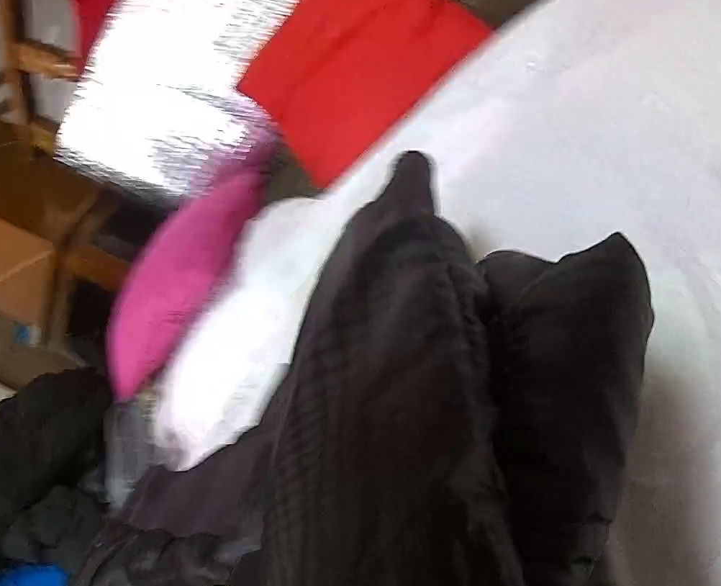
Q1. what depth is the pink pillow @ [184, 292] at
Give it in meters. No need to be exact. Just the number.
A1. 0.62

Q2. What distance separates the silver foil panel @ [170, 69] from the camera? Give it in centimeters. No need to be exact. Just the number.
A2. 80

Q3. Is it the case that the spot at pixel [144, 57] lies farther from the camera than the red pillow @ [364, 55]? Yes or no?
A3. Yes

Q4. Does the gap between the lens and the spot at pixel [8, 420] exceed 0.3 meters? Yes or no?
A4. Yes

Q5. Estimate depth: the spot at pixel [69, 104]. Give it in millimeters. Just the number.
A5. 914

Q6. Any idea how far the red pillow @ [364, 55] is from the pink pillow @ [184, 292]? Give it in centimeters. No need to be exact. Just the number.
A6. 46

